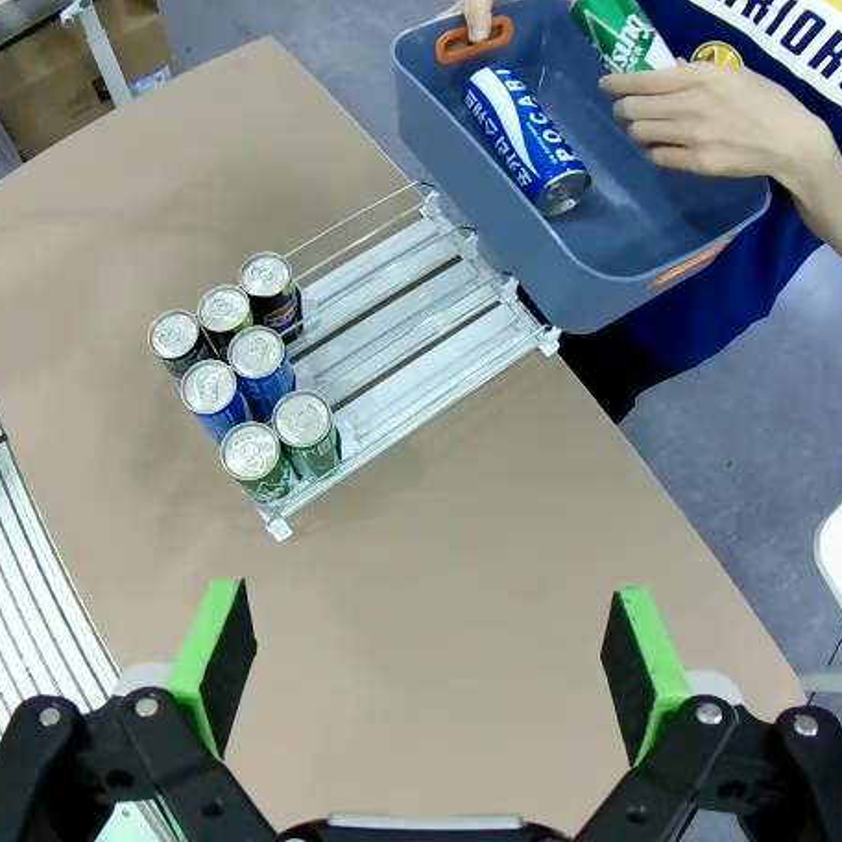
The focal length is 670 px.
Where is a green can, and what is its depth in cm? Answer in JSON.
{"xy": [301, 418], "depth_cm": 56.9}
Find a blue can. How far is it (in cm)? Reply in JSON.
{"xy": [519, 132], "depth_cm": 54.7}
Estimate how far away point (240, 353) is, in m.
0.584
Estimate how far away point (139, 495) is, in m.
0.680
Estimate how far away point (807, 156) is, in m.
0.411
